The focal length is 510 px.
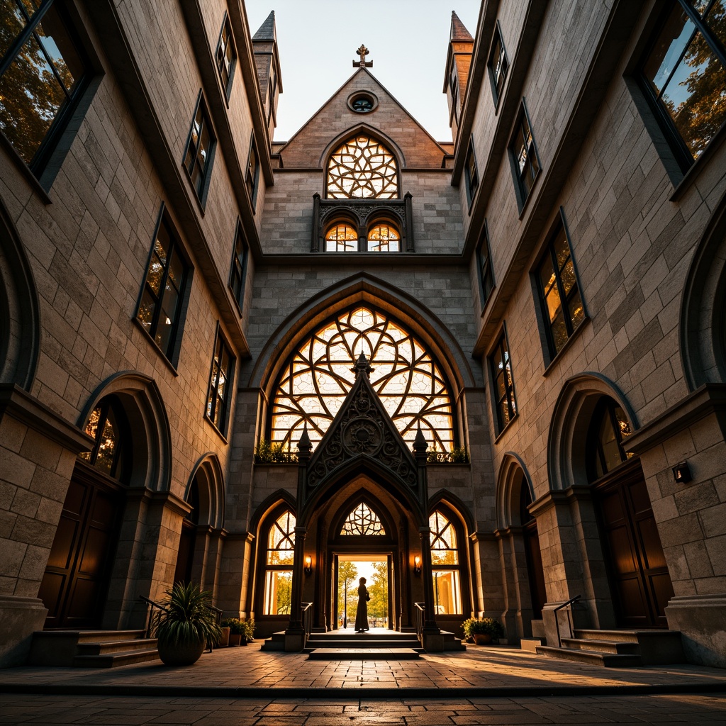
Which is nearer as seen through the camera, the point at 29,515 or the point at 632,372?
the point at 29,515

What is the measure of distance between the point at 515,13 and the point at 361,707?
14606 mm

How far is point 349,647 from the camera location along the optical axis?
9.88m

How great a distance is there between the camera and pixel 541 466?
10.9 metres

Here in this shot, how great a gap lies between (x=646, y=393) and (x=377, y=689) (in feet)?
17.3

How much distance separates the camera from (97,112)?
26.2 feet

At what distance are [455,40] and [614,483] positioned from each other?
2039 cm

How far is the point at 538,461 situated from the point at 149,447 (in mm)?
8024

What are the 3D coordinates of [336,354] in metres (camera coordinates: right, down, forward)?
(-0.92, -0.31, 17.62)

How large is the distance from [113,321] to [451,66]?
65.5 feet

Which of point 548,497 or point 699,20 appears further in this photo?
point 548,497

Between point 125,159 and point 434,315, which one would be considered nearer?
point 125,159

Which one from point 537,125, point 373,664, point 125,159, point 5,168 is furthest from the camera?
point 537,125

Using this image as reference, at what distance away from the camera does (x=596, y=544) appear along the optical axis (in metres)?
9.16

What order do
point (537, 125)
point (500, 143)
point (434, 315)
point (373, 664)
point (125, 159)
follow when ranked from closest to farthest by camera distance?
point (373, 664), point (125, 159), point (537, 125), point (500, 143), point (434, 315)

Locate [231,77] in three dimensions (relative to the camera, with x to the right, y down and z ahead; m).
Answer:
(-3.80, -8.25, 14.80)

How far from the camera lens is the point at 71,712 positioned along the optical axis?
379cm

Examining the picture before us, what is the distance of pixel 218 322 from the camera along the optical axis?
14.3 metres

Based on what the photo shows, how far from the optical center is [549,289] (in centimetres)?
1156

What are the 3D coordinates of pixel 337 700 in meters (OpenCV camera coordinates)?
(-0.23, 3.00, 4.55)

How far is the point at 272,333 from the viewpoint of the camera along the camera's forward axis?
55.0 feet

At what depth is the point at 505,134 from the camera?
13594 mm

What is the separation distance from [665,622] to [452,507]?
766 cm
